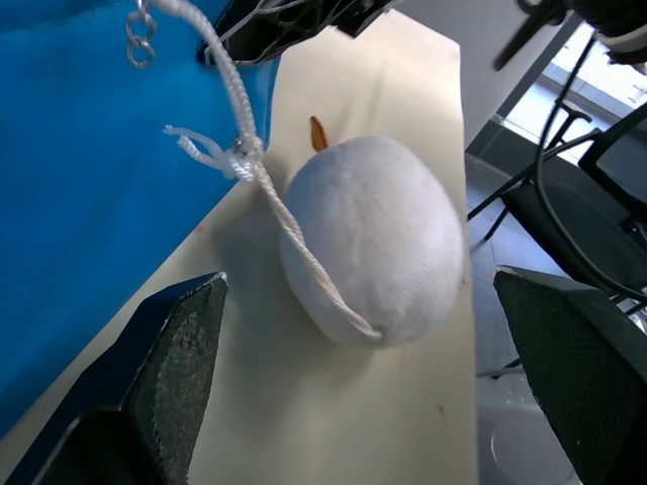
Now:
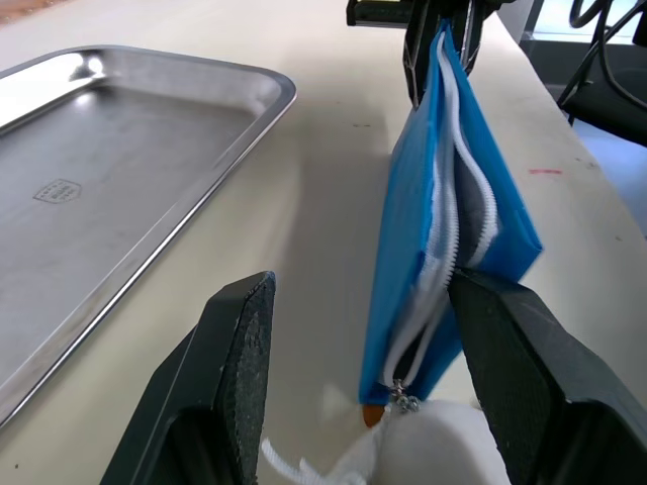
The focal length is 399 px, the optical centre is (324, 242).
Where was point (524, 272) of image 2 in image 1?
on the gripper
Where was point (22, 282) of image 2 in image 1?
out of view
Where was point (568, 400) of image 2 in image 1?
on the gripper
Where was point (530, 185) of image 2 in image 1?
hidden
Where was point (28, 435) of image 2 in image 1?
out of view
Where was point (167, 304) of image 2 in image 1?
out of view
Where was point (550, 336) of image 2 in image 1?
on the gripper
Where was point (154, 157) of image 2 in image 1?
out of view
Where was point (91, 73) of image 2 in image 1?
out of view
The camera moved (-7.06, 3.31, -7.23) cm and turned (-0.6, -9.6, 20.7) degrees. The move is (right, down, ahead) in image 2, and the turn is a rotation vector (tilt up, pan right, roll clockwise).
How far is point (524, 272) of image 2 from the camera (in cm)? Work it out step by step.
In image 1: it moves with the camera, so can't triangulate
Depth ≈ 8.6 cm
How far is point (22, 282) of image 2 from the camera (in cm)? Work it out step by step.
In image 1: out of view, so can't triangulate
Depth ≈ 18.2 cm
